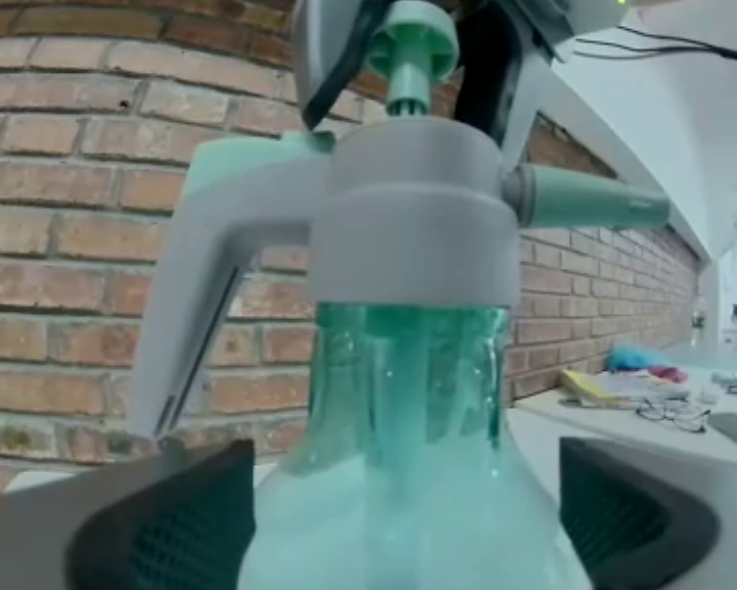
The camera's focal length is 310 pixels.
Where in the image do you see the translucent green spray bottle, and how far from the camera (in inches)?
(x=409, y=407), 2.9 inches
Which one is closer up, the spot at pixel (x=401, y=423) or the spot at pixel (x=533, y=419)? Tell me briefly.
Going with the spot at pixel (x=401, y=423).
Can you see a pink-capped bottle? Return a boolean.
False
